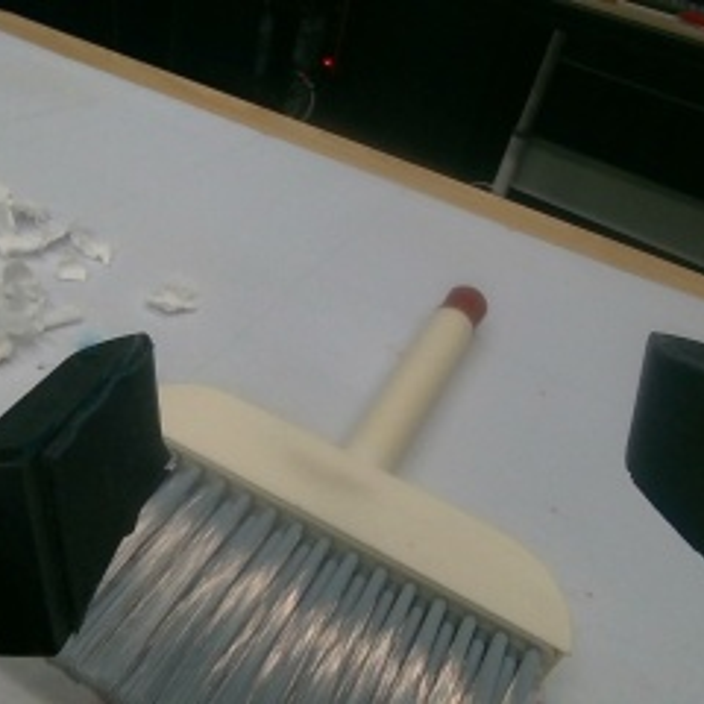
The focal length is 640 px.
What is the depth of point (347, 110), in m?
2.031
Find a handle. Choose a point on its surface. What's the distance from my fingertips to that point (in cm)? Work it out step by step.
Where the fingertips would meet: at (395, 388), depth ≈ 11.2 cm
Handle: at (385, 429), depth ≈ 25.6 cm
Forward = object depth - fingertip depth = 25.6 - 11.2 = 14.4 cm
Right of the fingertips ≈ 0.7 cm
Down from the fingertips ≈ 2.5 cm
Total distance = √(forward² + right² + down²) = √(14.4² + 0.7² + 2.5²) = 14.6 cm
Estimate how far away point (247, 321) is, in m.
0.302
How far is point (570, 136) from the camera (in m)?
1.582
